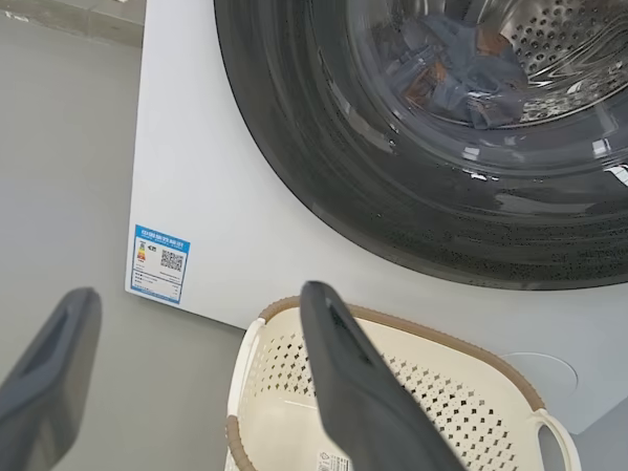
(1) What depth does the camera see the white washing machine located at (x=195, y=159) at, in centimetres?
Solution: 45.6 cm from the camera.
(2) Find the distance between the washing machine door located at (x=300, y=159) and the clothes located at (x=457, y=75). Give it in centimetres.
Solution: About 13.7 cm, straight-line.
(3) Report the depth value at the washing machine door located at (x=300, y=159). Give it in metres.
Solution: The depth is 0.410 m.
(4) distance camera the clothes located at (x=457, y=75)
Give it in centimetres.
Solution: Its depth is about 41.5 cm.
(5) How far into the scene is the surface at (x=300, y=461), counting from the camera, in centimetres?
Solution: 52.7 cm, roughly.
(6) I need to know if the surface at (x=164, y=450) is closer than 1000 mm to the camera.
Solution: yes
